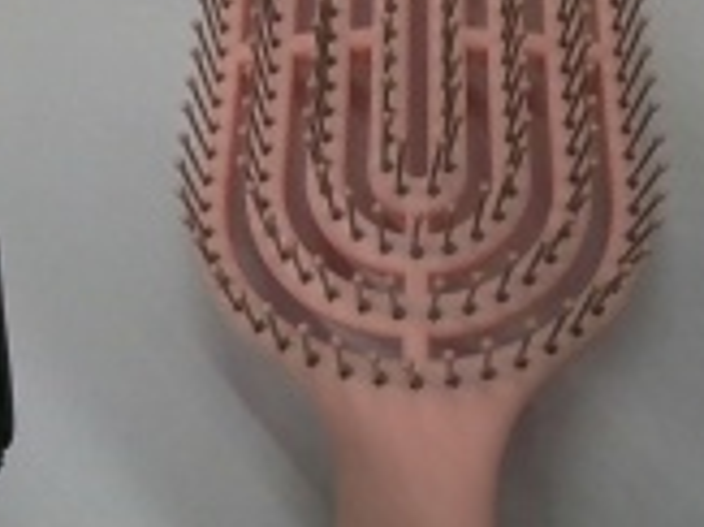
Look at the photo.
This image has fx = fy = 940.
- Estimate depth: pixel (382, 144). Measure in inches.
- From the lens, pixel (382, 144) is about 6 in away.
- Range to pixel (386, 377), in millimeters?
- Pixel (386, 377) appears at a camera distance of 126 mm.
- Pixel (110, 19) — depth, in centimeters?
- Relative to the camera, pixel (110, 19) sits at a depth of 17 cm.
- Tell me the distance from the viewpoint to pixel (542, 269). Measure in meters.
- The camera is separated from pixel (542, 269) by 0.13 m.
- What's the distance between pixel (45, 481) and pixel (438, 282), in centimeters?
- The distance from pixel (45, 481) to pixel (438, 282) is 7 cm.
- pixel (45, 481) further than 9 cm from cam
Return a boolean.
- true
